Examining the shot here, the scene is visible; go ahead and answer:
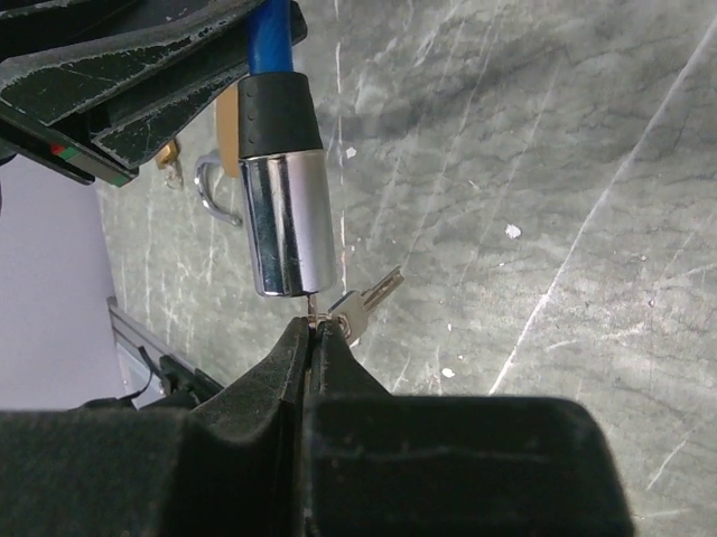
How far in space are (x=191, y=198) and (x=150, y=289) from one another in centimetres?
19.9

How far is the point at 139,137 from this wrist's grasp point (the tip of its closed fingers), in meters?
0.088

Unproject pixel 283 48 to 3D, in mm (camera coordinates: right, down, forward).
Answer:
(-21, -60, 132)

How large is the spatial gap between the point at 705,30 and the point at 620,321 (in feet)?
0.363

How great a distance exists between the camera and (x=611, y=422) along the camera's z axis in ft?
0.729

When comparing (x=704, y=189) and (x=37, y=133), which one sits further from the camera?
(x=704, y=189)

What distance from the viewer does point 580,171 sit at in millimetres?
205

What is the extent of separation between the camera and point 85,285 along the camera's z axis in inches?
27.76

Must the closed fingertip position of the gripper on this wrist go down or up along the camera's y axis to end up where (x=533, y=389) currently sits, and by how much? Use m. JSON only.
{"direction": "down", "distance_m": 0.043}

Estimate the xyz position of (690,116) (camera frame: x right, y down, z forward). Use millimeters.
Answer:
(116, -53, 174)

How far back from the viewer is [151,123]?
0.156m

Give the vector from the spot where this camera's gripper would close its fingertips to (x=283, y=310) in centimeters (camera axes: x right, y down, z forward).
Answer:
(-4.8, 1.6, 24.3)

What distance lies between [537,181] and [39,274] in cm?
68.6

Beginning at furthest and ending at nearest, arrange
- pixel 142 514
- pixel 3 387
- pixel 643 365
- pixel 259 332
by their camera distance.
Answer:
pixel 3 387 > pixel 259 332 > pixel 643 365 > pixel 142 514

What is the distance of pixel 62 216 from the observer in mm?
660

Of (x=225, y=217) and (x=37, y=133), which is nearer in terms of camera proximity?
(x=37, y=133)

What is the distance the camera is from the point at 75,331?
0.710 metres

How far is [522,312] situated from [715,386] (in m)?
0.079

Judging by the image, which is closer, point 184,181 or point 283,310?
point 283,310

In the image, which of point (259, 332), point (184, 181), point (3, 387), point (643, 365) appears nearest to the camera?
point (643, 365)

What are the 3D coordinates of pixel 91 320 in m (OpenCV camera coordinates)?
(-0.409, 0.080, 0.723)

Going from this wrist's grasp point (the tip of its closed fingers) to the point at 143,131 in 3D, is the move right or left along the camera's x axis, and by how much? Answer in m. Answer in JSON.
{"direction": "left", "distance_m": 0.059}

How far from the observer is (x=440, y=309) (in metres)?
0.276

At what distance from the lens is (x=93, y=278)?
0.709m

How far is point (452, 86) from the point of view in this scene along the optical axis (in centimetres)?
23.6

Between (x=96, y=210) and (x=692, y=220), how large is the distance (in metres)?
0.718

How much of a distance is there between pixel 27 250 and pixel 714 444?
74.6cm
